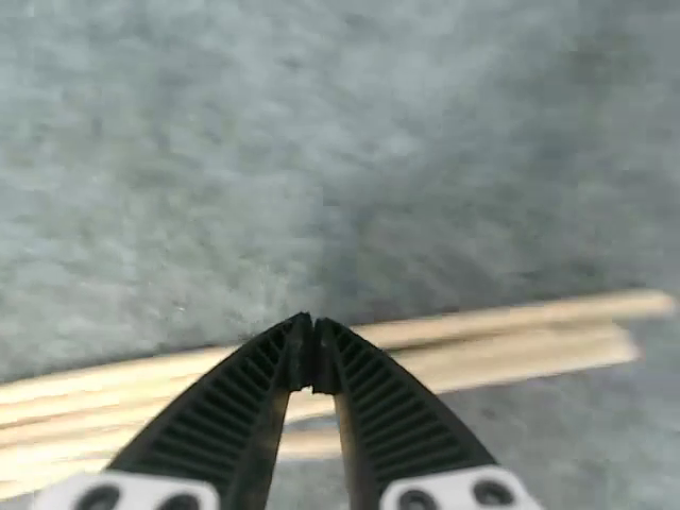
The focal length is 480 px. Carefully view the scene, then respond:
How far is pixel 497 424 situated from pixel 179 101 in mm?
138

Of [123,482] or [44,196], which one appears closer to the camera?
[123,482]

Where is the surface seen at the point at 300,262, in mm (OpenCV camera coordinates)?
(-10, 3, 143)

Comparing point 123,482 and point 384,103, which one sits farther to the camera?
point 384,103

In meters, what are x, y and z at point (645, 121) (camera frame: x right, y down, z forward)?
(0.087, -0.037, 0.136)

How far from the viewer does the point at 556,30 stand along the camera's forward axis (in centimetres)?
12.9

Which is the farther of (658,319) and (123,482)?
(658,319)

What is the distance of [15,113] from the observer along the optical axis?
130 mm

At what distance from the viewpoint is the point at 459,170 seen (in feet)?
0.453

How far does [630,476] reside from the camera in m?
0.163

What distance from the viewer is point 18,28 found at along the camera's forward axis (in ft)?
0.415

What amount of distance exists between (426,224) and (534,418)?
0.074 m

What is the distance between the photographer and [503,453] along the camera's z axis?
0.160 meters

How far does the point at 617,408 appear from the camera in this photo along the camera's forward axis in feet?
0.516

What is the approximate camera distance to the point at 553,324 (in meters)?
0.149

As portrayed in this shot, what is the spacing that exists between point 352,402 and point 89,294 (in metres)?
0.090

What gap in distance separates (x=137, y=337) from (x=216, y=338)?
24mm

